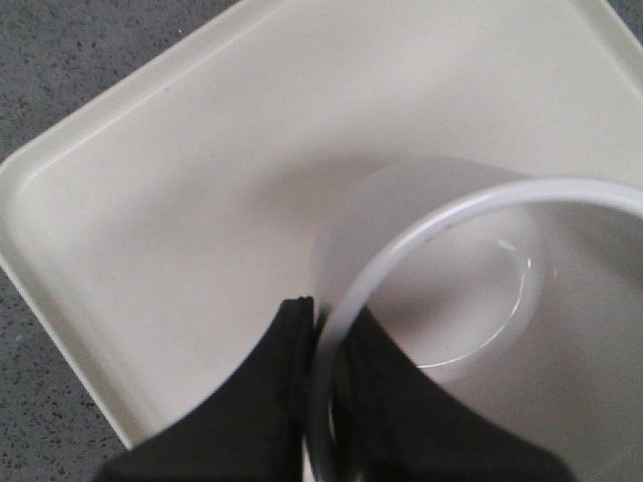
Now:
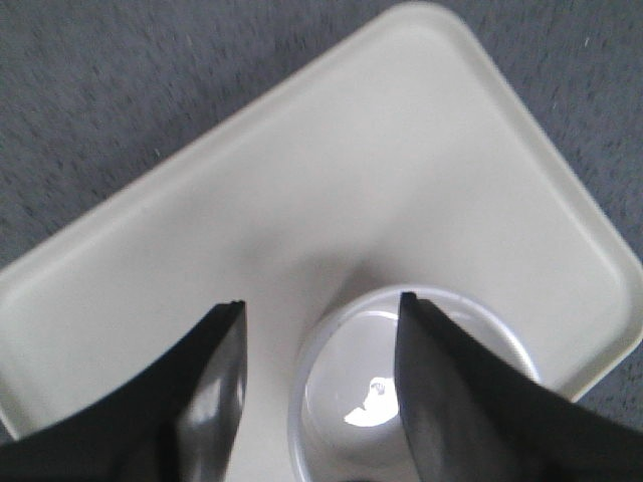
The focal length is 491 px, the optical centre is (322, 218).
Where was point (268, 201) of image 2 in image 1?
[298, 82]
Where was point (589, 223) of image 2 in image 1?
out of view
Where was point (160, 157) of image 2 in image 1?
[181, 35]
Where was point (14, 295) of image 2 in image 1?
[37, 178]
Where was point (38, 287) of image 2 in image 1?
[61, 170]
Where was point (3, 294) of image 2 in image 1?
[26, 176]
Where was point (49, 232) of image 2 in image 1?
[70, 114]
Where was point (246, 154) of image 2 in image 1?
[273, 30]
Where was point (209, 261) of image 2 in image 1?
[236, 146]
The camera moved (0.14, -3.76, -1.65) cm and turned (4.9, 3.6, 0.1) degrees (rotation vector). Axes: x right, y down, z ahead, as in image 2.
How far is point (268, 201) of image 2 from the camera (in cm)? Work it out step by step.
Same point in image 1: (298, 82)
Lens distortion: small
With the camera's turn undone = (298, 82) rotated by (-4.9, -3.6, -0.1) degrees = (268, 126)
Parallax in y = 126 − 201 = -75 px
Pixels from centre = 126 − 218 = -92 px
Depth = (focal length × move down − pixels from centre × move ahead) ÷ parallax = (491 × (-3.76) − (-92) × (-1.65)) ÷ (-75) = (-1846.16 − 151.8) ÷ (-75) = -1997.96 ÷ (-75) = 26.6 cm
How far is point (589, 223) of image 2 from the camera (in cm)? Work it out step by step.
Same point in image 1: out of view, so can't triangulate
Depth ≈ 28.3 cm
